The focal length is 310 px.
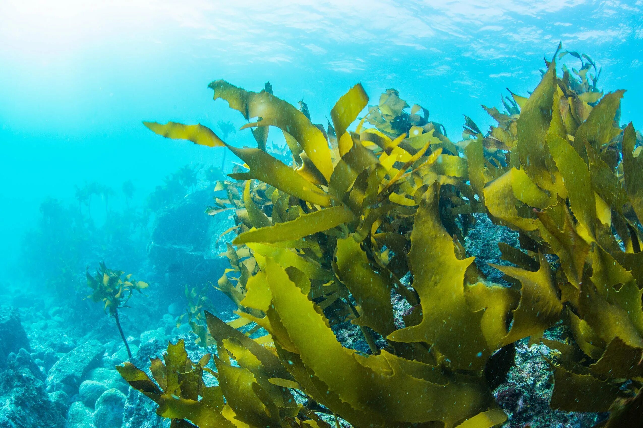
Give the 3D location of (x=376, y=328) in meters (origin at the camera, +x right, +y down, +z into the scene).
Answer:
(0.10, 0.21, 0.56)

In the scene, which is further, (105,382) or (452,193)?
(105,382)

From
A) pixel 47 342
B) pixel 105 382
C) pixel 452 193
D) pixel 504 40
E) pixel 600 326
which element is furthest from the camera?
pixel 504 40

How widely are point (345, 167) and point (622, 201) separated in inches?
20.2

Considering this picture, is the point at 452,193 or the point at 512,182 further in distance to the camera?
the point at 452,193

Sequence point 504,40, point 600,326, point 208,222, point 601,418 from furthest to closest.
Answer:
point 504,40, point 208,222, point 601,418, point 600,326

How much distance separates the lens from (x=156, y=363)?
2.59ft

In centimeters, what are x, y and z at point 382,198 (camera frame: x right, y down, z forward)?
(14, -4, 72)

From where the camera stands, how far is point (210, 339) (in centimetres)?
386

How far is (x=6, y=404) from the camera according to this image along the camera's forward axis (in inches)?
212

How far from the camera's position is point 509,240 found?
101 centimetres

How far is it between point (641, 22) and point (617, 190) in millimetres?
27702

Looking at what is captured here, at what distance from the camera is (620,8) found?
1703cm

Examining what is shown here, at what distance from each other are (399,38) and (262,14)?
391 inches

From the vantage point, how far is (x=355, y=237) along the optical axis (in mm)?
648

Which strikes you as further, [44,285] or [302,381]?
[44,285]

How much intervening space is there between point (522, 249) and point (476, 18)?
23.3 meters

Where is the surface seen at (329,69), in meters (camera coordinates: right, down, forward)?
(0.83, -14.22, 30.14)

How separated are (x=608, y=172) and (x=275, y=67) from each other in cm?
3475

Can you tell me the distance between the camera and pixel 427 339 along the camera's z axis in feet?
1.53

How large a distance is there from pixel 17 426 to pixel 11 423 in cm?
14

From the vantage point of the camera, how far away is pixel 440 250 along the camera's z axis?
1.63ft

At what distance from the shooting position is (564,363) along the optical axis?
48 centimetres
